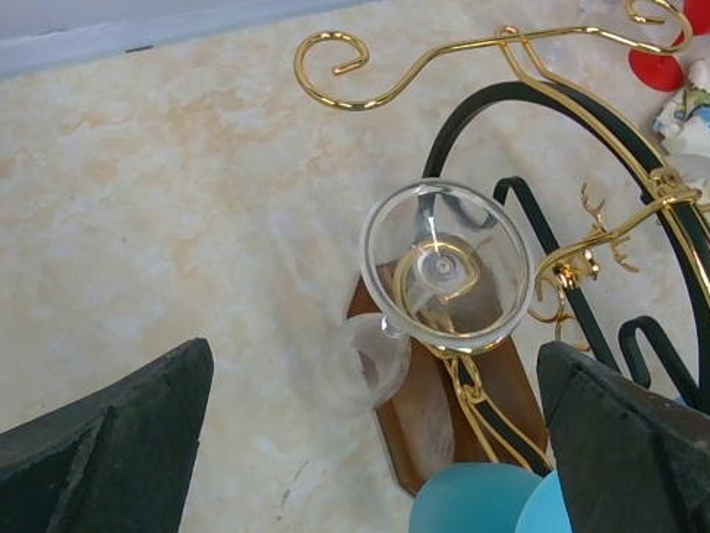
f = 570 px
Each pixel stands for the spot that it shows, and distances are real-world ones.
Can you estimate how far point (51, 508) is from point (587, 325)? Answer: 28.4 cm
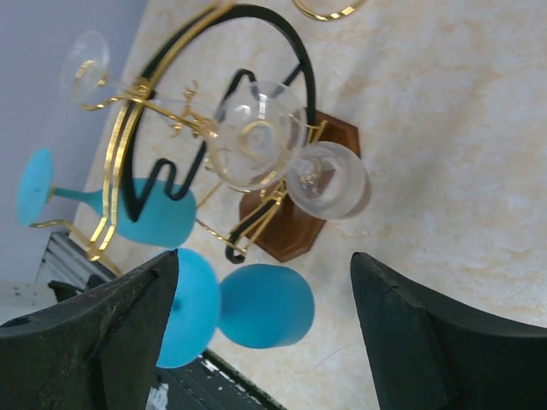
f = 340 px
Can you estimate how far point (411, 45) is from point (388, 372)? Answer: 44.9 cm
